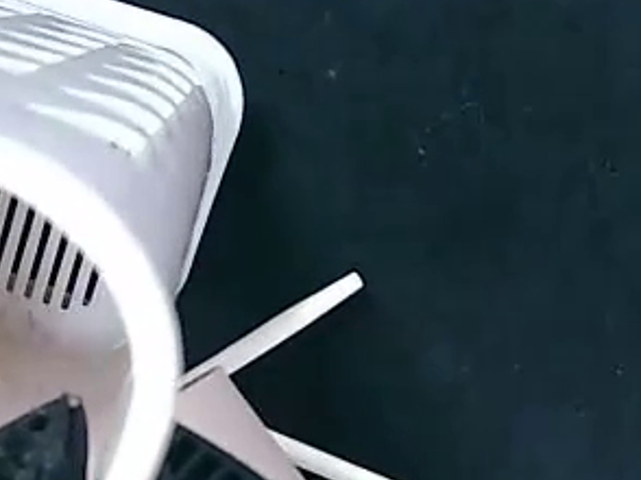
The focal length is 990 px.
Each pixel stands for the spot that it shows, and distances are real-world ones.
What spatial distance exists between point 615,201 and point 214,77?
3.86 inches

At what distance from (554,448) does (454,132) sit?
3.11 inches

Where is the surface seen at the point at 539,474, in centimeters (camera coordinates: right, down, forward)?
(5.2, 5.6, 24.6)

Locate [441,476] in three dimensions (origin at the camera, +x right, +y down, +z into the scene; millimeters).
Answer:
(29, 57, 243)

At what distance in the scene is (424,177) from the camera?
24.1cm

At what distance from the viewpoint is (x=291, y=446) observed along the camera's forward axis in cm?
23.7

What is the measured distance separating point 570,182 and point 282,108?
69 mm

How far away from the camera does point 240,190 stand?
0.777 ft

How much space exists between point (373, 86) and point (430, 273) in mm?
46

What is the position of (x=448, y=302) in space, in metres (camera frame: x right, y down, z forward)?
(0.030, 0.015, 0.243)

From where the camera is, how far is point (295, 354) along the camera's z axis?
9.40 inches

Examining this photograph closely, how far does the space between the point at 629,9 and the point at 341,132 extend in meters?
0.070

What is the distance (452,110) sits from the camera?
0.242 m

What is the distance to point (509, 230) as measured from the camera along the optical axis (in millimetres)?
244

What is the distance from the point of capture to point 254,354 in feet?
0.769

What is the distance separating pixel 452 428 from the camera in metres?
0.243

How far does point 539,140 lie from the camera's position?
24.4 cm

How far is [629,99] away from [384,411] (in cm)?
9.1
